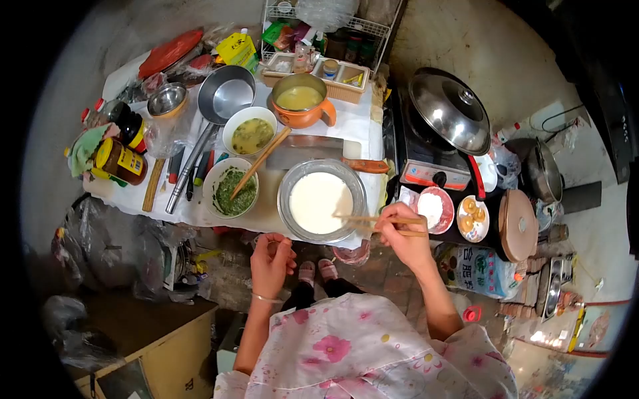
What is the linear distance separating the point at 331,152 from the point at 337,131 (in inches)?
2.78

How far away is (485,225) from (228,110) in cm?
99.2

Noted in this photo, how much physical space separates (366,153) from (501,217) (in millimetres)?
608

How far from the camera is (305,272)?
3.997 feet

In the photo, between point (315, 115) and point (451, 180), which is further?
point (451, 180)

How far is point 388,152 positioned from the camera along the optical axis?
65.8 centimetres

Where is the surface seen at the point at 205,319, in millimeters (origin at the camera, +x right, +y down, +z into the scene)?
(-805, 694, 962)

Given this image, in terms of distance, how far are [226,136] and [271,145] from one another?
5.99 inches

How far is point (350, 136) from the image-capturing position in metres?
0.53

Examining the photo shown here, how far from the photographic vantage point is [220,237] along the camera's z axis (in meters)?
1.19

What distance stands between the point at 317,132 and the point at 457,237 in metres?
0.60

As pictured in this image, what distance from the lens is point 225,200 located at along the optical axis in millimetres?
431

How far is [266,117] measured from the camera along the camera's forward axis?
0.44 m

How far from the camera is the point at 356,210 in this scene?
0.45 m

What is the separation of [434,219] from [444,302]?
15.87 inches

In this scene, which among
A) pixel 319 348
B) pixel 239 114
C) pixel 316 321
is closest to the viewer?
pixel 319 348

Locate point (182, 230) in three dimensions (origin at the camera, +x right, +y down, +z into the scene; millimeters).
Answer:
(-786, 110, 851)

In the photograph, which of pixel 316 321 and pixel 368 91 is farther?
pixel 368 91

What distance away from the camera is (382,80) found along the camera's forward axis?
0.61m

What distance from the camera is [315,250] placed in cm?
126.5

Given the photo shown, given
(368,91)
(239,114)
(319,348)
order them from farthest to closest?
(368,91), (239,114), (319,348)

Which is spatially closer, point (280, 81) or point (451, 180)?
point (280, 81)

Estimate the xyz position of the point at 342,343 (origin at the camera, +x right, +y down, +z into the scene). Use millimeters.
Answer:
(16, 214, 275)
